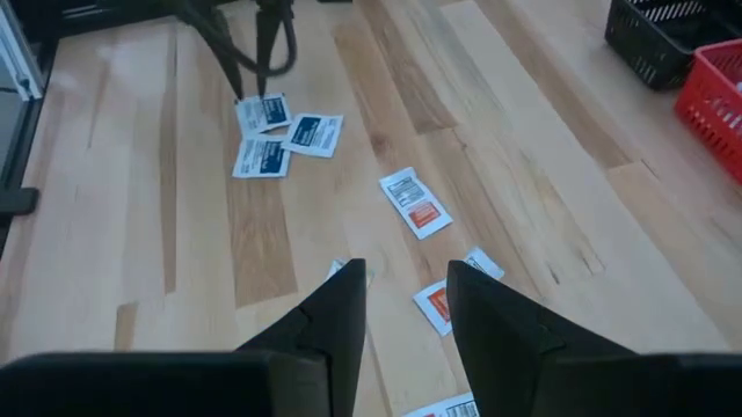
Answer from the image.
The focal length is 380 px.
Input: Q: lateral offset of the red-printed packet at pixel (419, 206) from the end effector's fingertips. Give it in millimetres. Number only. Count right as positive.
Output: 27
